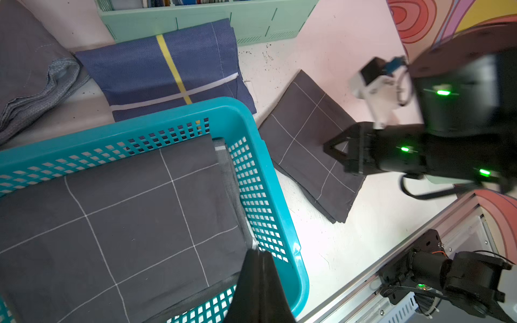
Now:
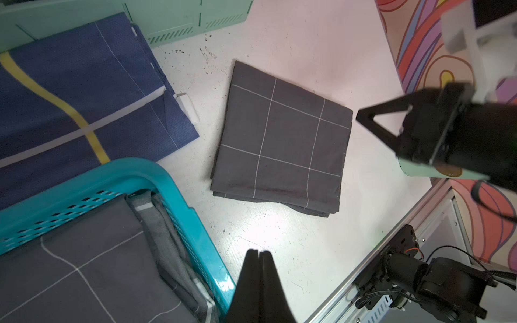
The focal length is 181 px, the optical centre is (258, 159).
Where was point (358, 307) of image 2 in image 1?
[383, 295]
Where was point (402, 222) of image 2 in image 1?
[427, 226]
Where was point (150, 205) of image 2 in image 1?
[224, 148]
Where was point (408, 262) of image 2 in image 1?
[433, 258]
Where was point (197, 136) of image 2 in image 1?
[255, 111]
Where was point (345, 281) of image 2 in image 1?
[369, 269]
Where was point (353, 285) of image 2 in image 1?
[377, 275]
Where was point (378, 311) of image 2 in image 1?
[403, 311]
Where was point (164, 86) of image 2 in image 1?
[237, 73]
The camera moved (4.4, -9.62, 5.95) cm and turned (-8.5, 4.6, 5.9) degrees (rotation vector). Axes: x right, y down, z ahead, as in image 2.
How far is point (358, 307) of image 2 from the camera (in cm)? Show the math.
In image 1: (383, 295)
Lens distortion: small, but non-square pixels can throw off triangulation
Depth: about 34.9 cm
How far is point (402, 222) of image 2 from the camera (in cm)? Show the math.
In image 1: (427, 226)
Lens distortion: small
With the camera's turn undone = (427, 226) rotated by (8.5, -4.6, -5.9) degrees = (401, 179)
Shift in y = 179 - 222 = -43 px
Pixels from centre = 179 - 159 = 20 px
Depth = (focal length * move down - pixels from centre * move ahead) / shift = (181 * (-9.62) - 20 * 5.95) / (-43) = (-1741.22 - 119) / (-43) = -1860.22 / (-43) = 43.3 cm
